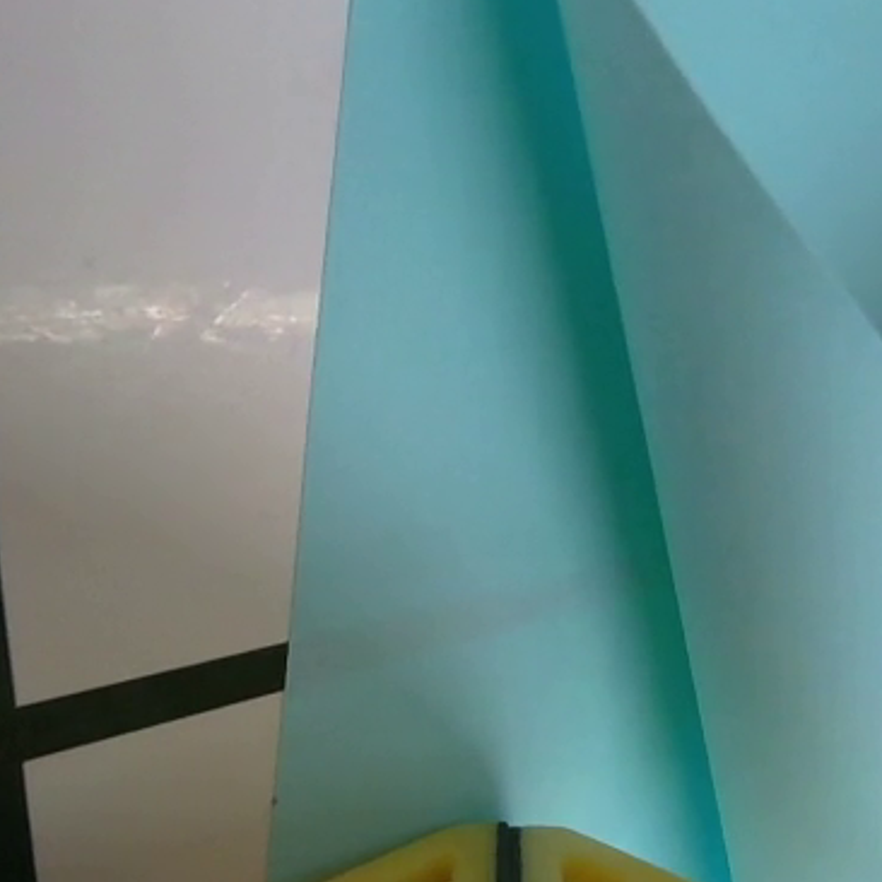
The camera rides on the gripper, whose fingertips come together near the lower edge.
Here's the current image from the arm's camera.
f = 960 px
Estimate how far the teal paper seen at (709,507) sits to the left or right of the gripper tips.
Roughly 17 mm to the right.
